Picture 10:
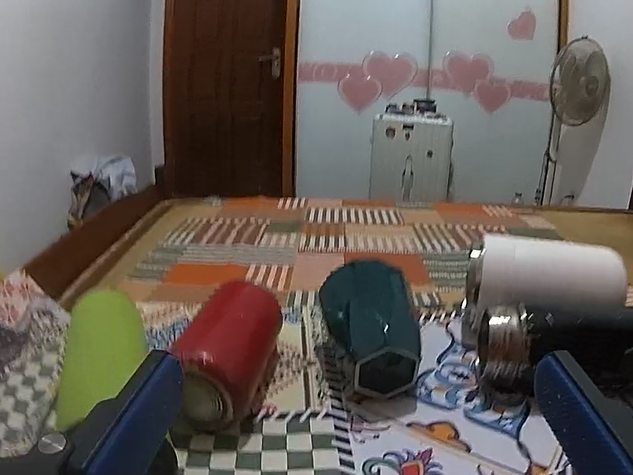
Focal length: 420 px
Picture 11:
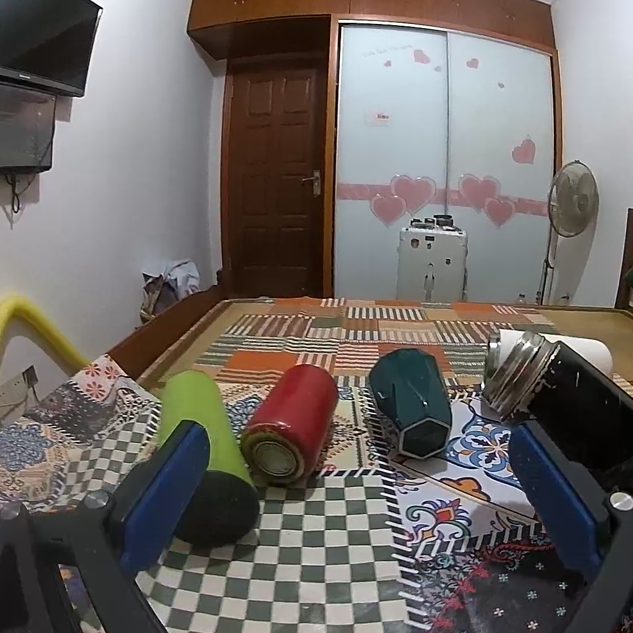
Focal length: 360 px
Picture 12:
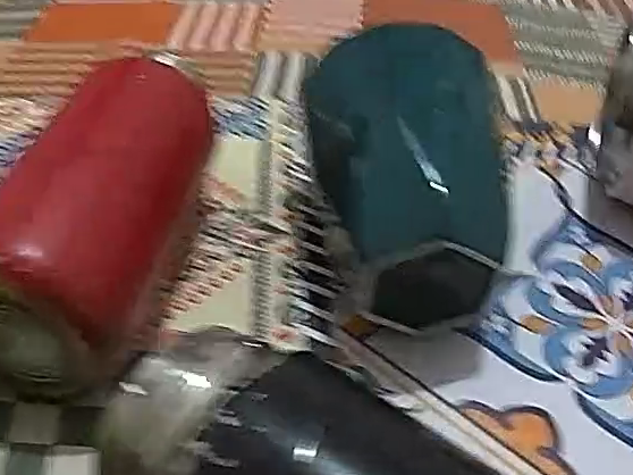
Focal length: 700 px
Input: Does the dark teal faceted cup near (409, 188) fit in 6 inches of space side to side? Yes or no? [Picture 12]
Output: yes
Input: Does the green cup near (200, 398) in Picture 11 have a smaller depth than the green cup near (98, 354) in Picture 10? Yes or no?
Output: no
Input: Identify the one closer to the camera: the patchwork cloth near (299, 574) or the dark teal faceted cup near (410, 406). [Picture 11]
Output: the patchwork cloth
